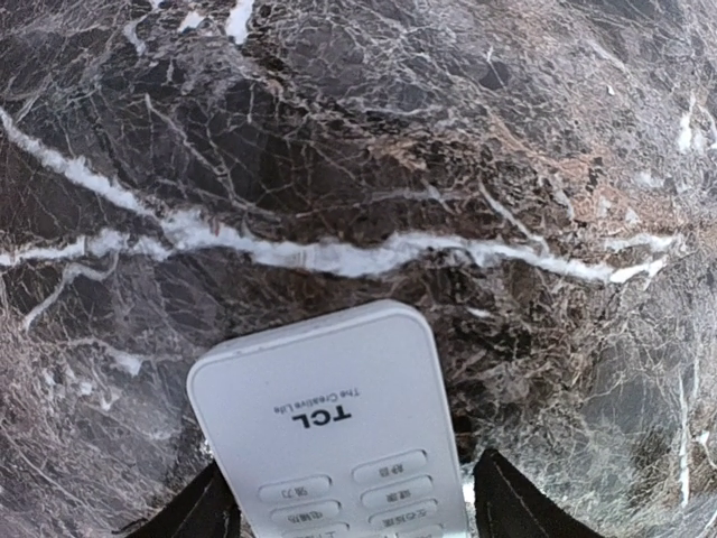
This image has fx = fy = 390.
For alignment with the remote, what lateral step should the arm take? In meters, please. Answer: Left: 0.008 m
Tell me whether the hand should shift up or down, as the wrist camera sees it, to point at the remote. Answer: Up
